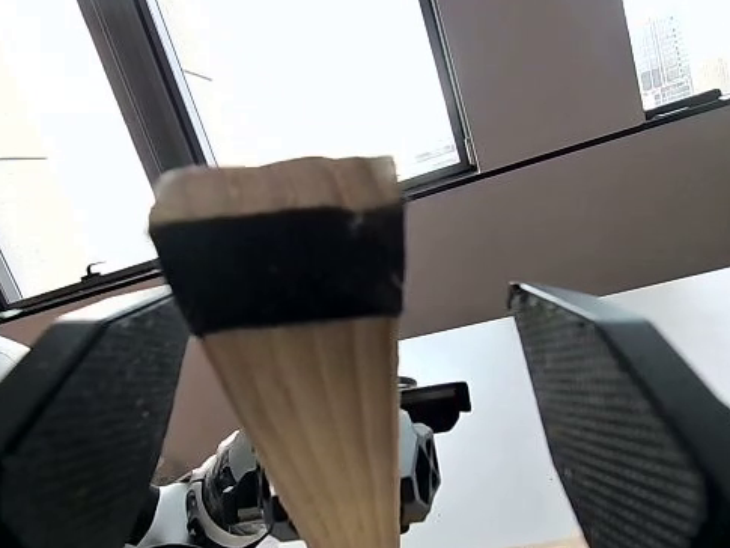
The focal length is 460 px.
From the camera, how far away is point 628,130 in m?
1.291

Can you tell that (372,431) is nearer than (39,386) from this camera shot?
No

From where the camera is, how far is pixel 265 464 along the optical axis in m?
0.090

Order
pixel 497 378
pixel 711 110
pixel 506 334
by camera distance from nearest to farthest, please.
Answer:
pixel 497 378, pixel 506 334, pixel 711 110

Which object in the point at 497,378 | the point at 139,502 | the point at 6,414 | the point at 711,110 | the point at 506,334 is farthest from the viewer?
the point at 711,110

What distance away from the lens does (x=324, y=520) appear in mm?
110

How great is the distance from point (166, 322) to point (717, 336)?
69.1 cm

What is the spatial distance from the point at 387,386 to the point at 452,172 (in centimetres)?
147.2

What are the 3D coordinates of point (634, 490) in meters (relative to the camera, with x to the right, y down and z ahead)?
(0.037, 0.030, 0.063)

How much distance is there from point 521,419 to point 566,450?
502mm

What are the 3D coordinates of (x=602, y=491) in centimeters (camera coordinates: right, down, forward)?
(3.7, 3.4, 7.1)

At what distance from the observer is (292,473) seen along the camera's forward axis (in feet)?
0.303

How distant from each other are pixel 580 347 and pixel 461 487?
44.2 centimetres

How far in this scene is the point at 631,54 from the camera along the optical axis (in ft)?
4.098

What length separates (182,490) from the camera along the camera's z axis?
1.219 ft

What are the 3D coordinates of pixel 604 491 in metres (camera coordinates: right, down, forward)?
(0.037, 0.034, 0.071)

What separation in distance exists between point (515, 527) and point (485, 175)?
1.149m

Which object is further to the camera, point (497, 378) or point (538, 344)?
point (497, 378)

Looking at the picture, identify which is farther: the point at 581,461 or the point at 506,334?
the point at 506,334

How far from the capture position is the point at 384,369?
70 mm

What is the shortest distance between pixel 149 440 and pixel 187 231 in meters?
0.052

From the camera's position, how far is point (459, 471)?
486mm

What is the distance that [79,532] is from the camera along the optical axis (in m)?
0.066
